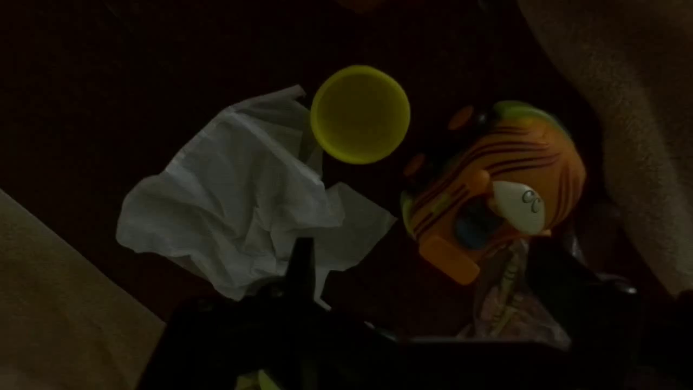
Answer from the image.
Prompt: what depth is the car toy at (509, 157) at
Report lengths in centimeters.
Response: 23.2 cm

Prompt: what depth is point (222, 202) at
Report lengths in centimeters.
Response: 28.9 cm

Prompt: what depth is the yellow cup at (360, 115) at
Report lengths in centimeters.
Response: 26.0 cm

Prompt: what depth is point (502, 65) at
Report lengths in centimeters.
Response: 25.3 cm

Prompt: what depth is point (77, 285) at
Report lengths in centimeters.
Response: 33.9 cm

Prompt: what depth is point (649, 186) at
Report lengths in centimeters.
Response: 27.8 cm

